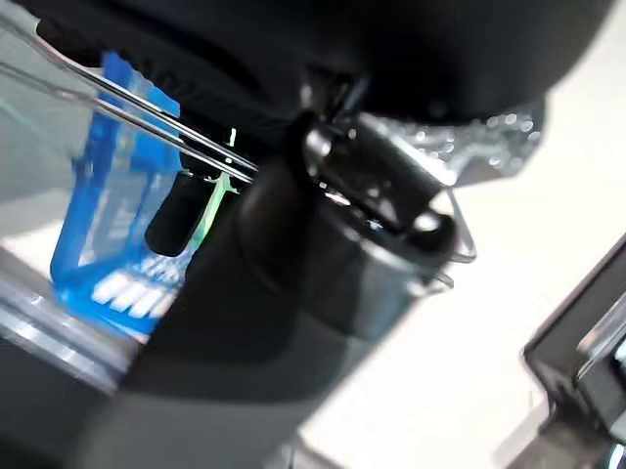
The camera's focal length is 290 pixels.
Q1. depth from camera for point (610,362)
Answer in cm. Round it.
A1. 68 cm

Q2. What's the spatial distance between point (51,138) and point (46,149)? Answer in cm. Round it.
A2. 2 cm

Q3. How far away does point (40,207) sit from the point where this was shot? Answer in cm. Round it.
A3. 44 cm

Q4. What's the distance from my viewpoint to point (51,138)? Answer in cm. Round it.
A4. 42 cm

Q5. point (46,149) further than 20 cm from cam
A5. Yes

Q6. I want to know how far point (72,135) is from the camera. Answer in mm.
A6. 426 mm

